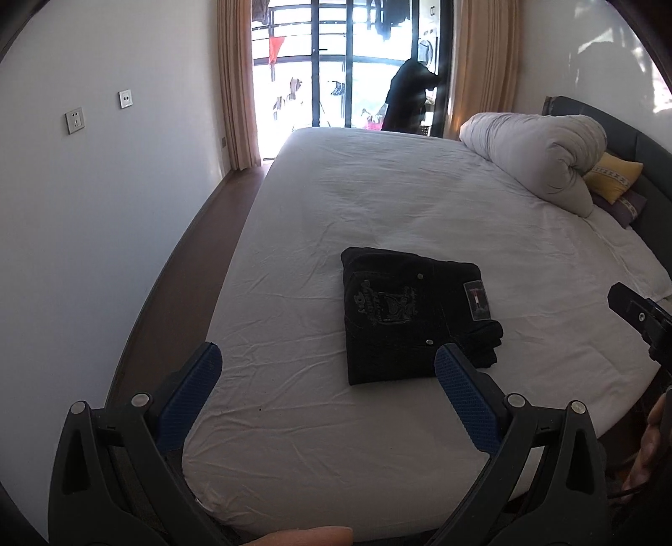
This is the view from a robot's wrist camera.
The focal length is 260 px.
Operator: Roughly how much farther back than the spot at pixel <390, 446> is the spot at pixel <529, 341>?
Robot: 10.7cm.
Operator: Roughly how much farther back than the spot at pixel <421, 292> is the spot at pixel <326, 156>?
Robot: 70.0cm.
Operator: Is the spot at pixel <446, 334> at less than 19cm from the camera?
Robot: No.
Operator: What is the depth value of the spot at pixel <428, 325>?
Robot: 33.5cm.
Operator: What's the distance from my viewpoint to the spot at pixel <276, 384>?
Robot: 31.8cm.
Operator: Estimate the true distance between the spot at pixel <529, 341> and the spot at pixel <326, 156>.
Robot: 102.7cm.
